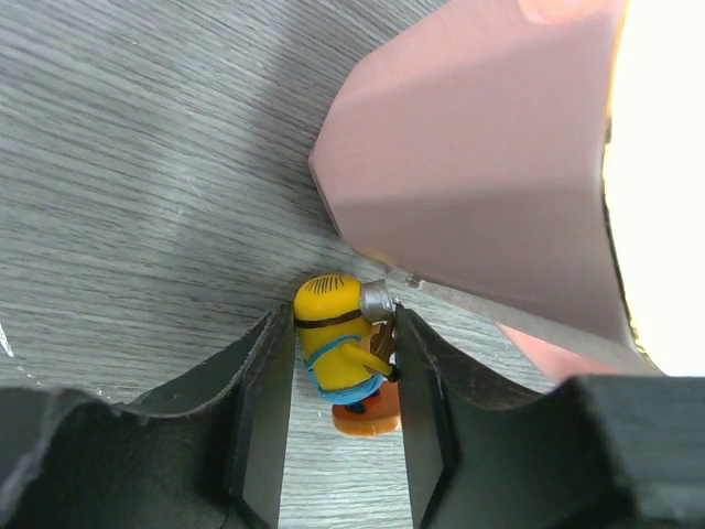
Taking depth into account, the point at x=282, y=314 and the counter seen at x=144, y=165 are 59 millimetres apart.
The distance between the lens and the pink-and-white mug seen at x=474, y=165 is 70 millimetres.
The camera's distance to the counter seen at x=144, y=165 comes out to 124 millimetres.
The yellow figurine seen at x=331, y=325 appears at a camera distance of 136 millimetres.
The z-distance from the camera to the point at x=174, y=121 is 126 millimetres.
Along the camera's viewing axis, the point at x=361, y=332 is 139 millimetres out.
